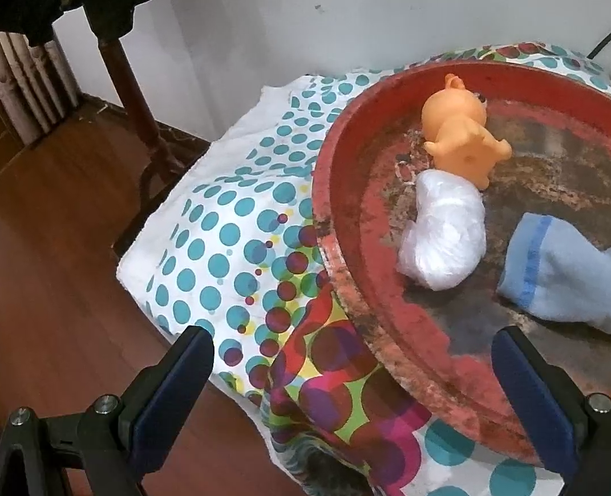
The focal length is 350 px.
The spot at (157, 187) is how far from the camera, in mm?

992

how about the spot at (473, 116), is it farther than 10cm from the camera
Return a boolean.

true

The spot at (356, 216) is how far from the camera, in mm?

216

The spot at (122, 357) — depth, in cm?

84.5

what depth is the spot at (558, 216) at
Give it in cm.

19.3

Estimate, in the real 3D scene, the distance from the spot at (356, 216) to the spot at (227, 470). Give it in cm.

71.2

